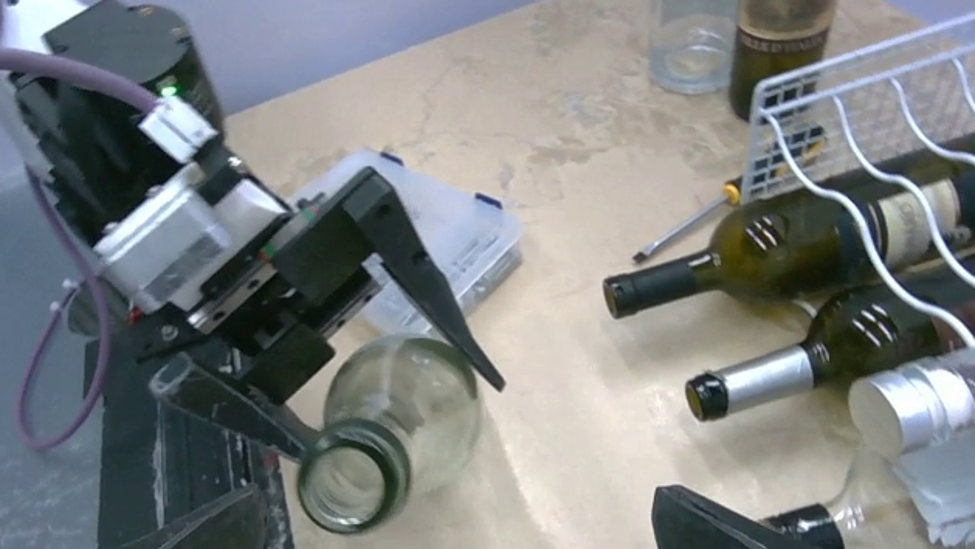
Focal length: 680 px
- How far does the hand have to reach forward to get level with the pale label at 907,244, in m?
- Around 0.270 meters
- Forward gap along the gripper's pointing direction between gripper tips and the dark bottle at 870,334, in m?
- Around 0.201 meters
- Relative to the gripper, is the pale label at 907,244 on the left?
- No
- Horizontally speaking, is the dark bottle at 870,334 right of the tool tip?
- Yes
